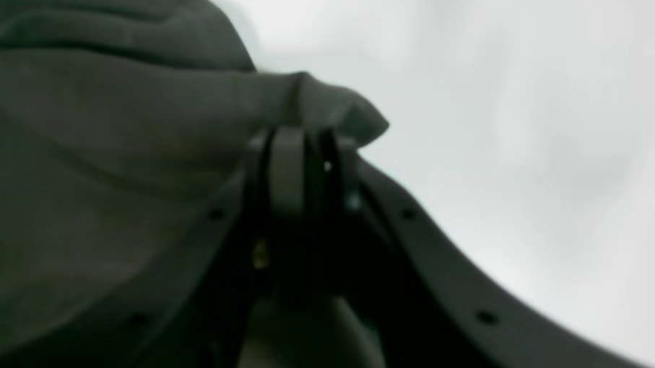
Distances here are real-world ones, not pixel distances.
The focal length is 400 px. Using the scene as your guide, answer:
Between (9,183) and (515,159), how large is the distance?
0.687ft

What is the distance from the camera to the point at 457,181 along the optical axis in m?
0.173

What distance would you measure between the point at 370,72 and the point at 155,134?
0.093m

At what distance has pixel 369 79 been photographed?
0.568ft

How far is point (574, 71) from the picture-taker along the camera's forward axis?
0.174m

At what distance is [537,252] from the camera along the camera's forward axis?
17.2cm

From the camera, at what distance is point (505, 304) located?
0.203 feet

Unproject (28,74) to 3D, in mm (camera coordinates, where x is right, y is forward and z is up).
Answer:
(-120, 153, 44)

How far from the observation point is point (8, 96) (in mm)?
153

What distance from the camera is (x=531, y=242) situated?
17.2 centimetres

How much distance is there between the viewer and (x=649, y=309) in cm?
17.1

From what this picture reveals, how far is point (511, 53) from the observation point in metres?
0.174

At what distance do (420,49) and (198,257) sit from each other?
142 millimetres

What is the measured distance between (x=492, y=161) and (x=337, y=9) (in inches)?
3.73

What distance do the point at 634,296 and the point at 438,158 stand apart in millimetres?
100

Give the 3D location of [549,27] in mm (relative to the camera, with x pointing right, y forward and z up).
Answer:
(96, 174, 68)

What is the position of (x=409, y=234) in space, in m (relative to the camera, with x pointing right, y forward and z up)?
(0.016, 0.077, -0.010)

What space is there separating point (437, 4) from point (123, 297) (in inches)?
6.65
